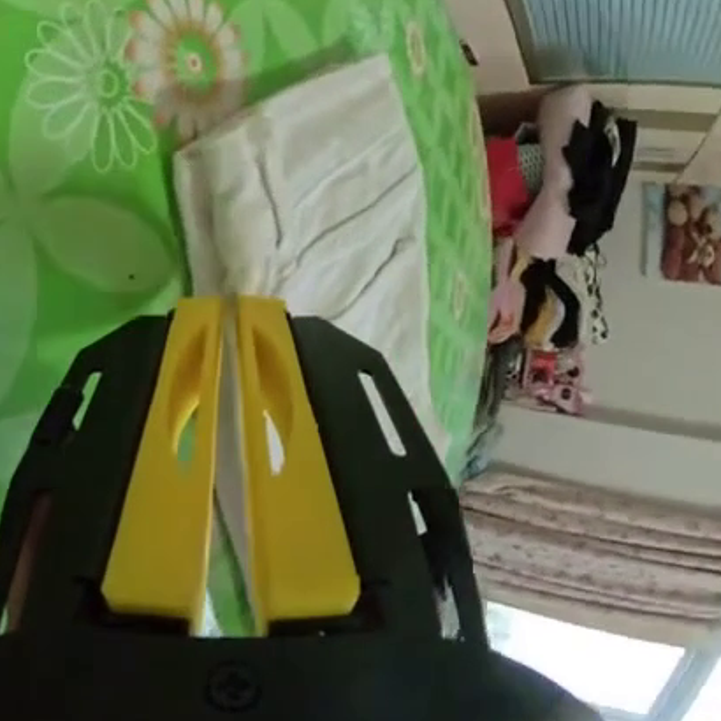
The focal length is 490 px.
estimated 3D distance, the spot at pixel (510, 287) to the spot at pixel (491, 473) = 38.1 inches
the spot at pixel (21, 190) depth value = 5.0 inches
the spot at pixel (67, 131) depth estimate = 5.4 inches
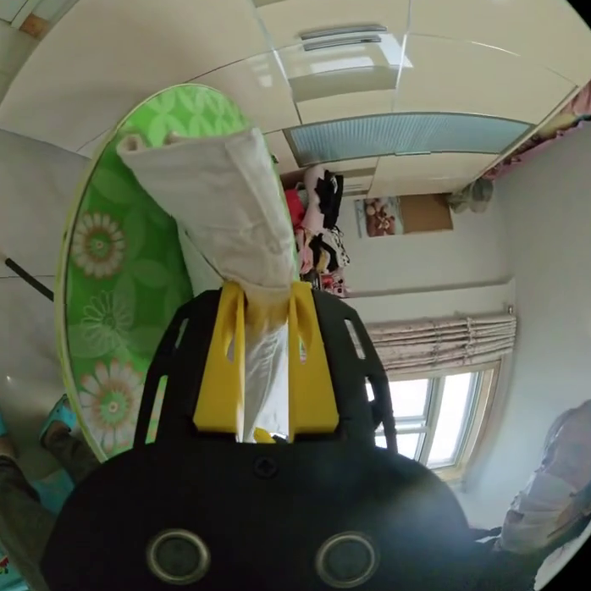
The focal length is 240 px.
estimated 3D distance, the spot at pixel (346, 283) to the spot at pixel (423, 256) = 39.9 inches
the spot at pixel (389, 330) depth value = 99.6 inches
the spot at pixel (417, 198) depth estimate = 101.8 inches
